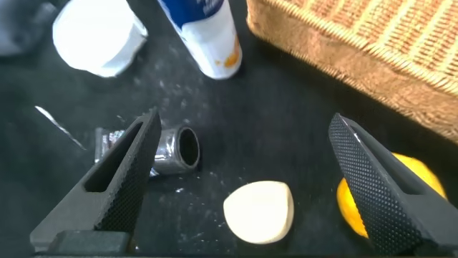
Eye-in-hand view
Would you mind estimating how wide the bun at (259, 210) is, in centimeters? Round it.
6 cm
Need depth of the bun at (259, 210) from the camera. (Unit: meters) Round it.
0.20 m
